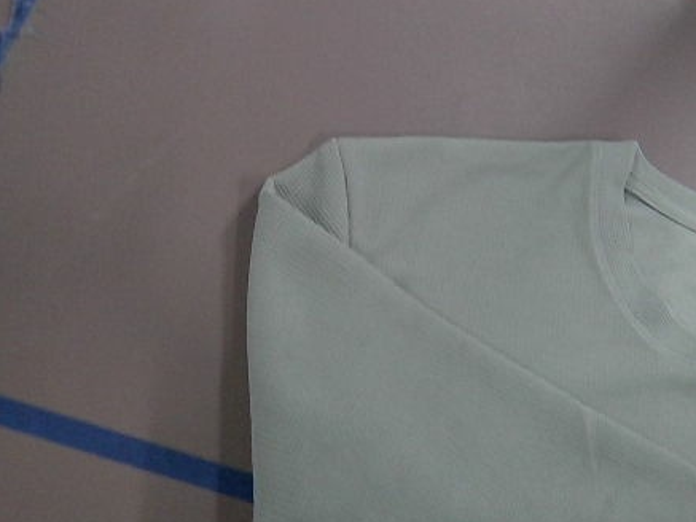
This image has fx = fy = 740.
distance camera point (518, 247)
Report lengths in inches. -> about 14.0in
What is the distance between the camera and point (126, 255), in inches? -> about 11.8in
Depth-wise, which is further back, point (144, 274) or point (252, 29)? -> point (252, 29)
